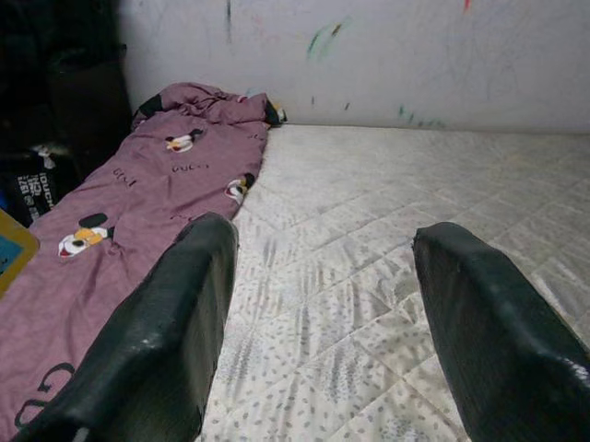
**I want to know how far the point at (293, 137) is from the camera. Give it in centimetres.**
I'd estimate 121.1 centimetres.

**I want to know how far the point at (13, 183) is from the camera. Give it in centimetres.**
I'd estimate 115.4 centimetres.

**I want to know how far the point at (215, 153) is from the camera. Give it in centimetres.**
I'd estimate 101.8 centimetres.

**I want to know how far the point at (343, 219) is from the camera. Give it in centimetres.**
I'd estimate 80.3 centimetres.

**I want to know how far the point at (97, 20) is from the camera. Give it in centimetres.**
I'd estimate 101.8 centimetres.

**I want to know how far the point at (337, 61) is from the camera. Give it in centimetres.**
I'd estimate 122.1 centimetres.

